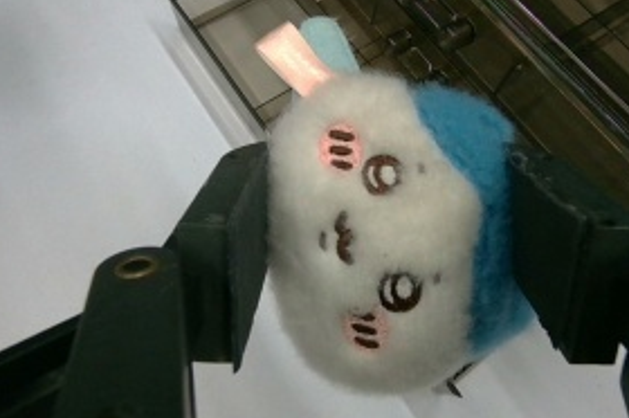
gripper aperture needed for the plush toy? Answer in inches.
The plush toy has a width of 1.5 inches.
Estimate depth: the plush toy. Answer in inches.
The plush toy lies at roughly 2.9 inches from the camera.
